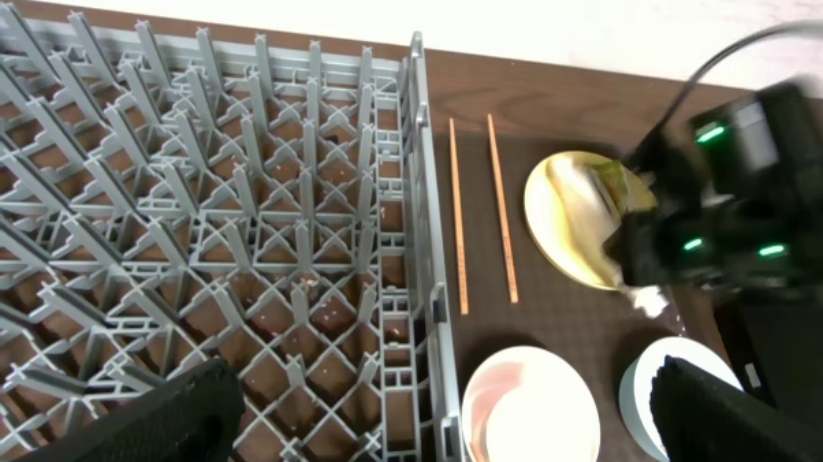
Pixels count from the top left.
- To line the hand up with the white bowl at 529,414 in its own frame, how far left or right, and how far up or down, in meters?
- The gripper should go 0.081 meters right and 0.258 meters down.
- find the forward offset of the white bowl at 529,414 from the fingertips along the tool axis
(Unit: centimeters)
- Estimated 21.4 centimeters.
